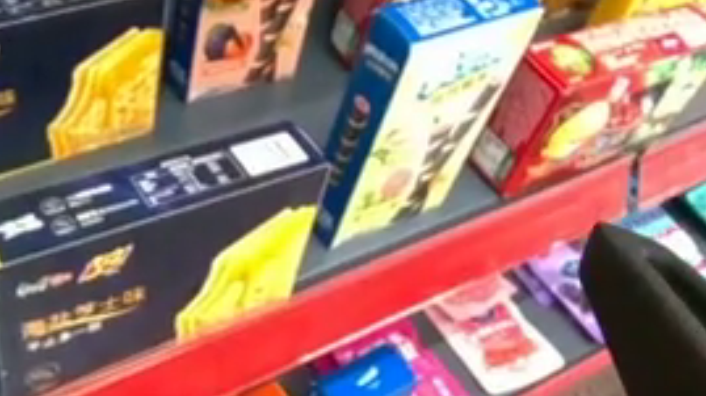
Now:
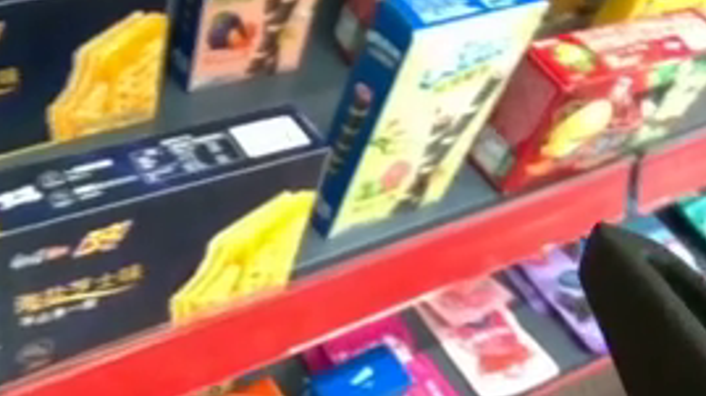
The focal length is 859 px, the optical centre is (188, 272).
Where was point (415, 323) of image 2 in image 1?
[421, 320]
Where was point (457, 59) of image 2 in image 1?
[455, 69]
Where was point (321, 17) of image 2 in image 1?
[317, 22]
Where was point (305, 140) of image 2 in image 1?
[304, 156]
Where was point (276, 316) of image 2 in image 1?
[282, 327]
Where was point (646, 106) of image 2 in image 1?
[645, 104]
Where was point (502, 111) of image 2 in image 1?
[501, 113]
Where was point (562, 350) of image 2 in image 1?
[568, 341]
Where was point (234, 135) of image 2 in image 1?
[234, 153]
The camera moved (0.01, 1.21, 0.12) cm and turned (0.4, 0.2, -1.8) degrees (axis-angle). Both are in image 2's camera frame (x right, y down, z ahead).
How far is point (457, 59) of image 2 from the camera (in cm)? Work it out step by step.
Match in image 1: (455, 69)
Lens distortion: small
With the camera's turn undone = (455, 69) rotated by (-0.4, -0.2, 1.8) degrees = (457, 84)
Disparity in y = 84 - 59 = 25 px
Pixels from centre = 84 - 272 = -188 px
Depth = (focal length * move down - pixels from centre * move ahead) / disparity = (859 * 1.21 - (-188) * 0.12) / 25 = (1039.39 - (-22.56)) / 25 = 1061.95 / 25 = 42.5 cm
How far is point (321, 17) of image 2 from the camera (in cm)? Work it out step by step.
Match in image 1: (317, 22)
Lens distortion: small
With the camera's turn undone = (317, 22) rotated by (-0.4, -0.2, 1.8) degrees = (321, 33)
Disparity in y = 33 - 17 = 16 px
Pixels from centre = 33 - 272 = -239 px
Depth = (focal length * move down - pixels from centre * move ahead) / disparity = (859 * 1.21 - (-239) * 0.12) / 16 = (1039.39 - (-28.68)) / 16 = 1068.07 / 16 = 66.8 cm
